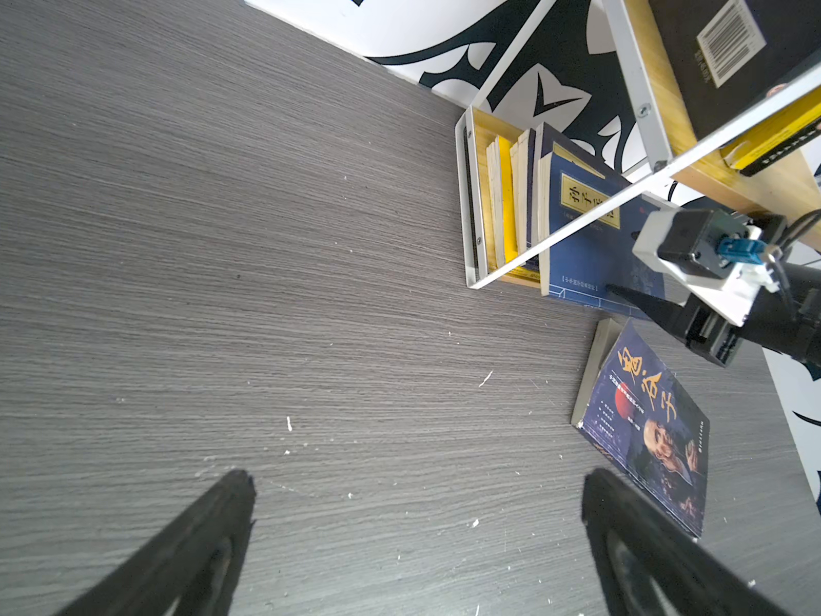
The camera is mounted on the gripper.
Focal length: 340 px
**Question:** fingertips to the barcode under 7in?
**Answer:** no

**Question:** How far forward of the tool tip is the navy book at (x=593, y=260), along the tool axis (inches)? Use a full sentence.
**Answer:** Only counting the approach direction, the navy book at (x=593, y=260) is forward of the fingertip plane by 9.9in.

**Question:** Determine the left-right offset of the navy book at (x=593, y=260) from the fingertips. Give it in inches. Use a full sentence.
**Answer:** Measured left/right from the fingertips, the navy book at (x=593, y=260) sits 7.0in to the right.

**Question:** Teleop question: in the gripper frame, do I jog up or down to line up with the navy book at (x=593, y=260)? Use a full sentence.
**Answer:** To aim directly at the navy book at (x=593, y=260), the end effector must shift, in its own frame, down.

